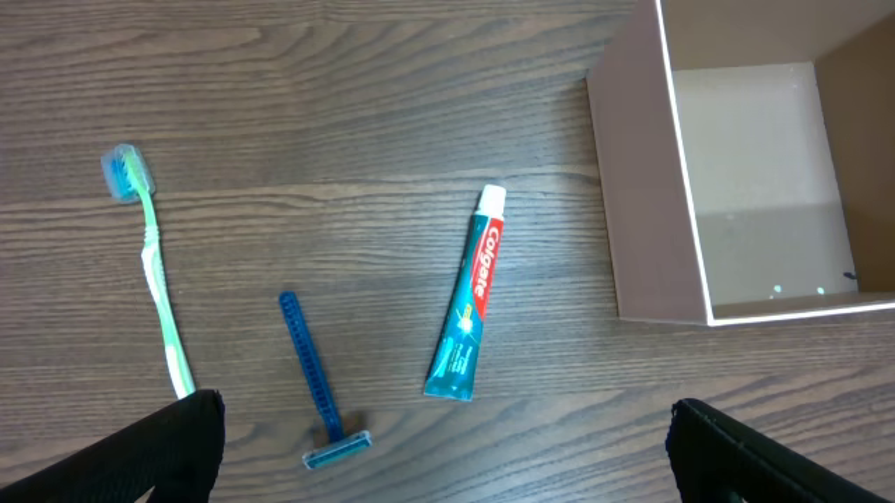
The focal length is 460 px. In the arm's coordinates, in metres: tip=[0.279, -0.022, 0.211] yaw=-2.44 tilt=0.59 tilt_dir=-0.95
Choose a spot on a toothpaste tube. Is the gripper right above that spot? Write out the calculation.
Toothpaste tube: at (452, 372)
Spot straight below the gripper: (428, 345)
Offset right in the image ≈ 0.016 m
Offset up in the image ≈ -0.016 m
Image right, in the arm's axes = (cos(yaw), sin(yaw)) = (cos(-2.44), sin(-2.44)) = (-0.764, -0.645)
Image up, in the arm's axes = (-sin(yaw), cos(yaw)) = (0.645, -0.764)
Move = offset right × image right + offset up × image up = 0.016 × (-0.764, -0.645) + (-0.016) × (0.645, -0.764) = (-0.023, 0.002) m
New position = tip + move = (0.279, -0.022) + (-0.023, 0.002) = (0.256, -0.020) m
Distance to move = √((-0.023)² + 0.002²) = 0.023 m
Lined up (within 0.02 m)? 0.023 ≥ 0.02, so no
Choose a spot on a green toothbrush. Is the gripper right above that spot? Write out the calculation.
Green toothbrush: at (126, 172)
Spot straight below the gripper: (428, 345)
Offset right in the image ≈ -0.205 m
Offset up in the image ≈ 0.113 m
Image right, in the arm's axes = (cos(yaw), sin(yaw)) = (cos(-2.44), sin(-2.44)) = (-0.764, -0.645)
Image up, in the arm's axes = (-sin(yaw), cos(yaw)) = (0.645, -0.764)
Move = offset right × image right + offset up × image up = -0.205 × (-0.764, -0.645) + 0.113 × (0.645, -0.764) = (0.230, 0.046) m
New position = tip + move = (0.279, -0.022) + (0.230, 0.046) = (0.509, 0.024) m
Distance to move = √(0.230² + 0.046²) = 0.235 m
Lined up (within 0.02 m)? 0.235 ≥ 0.02, so no
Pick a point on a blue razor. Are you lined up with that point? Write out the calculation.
Blue razor: at (346, 446)
Spot straight below the gripper: (428, 345)
Offset right in the image ≈ -0.051 m
Offset up in the image ≈ -0.062 m
Image right, in the arm's axes = (cos(yaw), sin(yaw)) = (cos(-2.44), sin(-2.44)) = (-0.764, -0.645)
Image up, in the arm's axes = (-sin(yaw), cos(yaw)) = (0.645, -0.764)
Move = offset right × image right + offset up × image up = -0.051 × (-0.764, -0.645) + (-0.062) × (0.645, -0.764) = (-0.001, 0.080) m
New position = tip + move = (0.279, -0.022) + (-0.001, 0.080) = (0.278, 0.058) m
Distance to move = √((-0.001)² + 0.080²) = 0.080 m
Lined up (within 0.02 m)? 0.080 ≥ 0.02, so no
